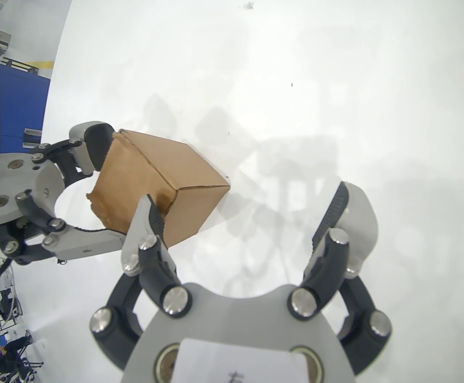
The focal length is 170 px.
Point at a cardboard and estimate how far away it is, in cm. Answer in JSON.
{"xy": [140, 164], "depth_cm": 13.0}
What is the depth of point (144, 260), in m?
0.072
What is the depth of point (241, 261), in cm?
18.9
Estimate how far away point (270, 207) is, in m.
0.176
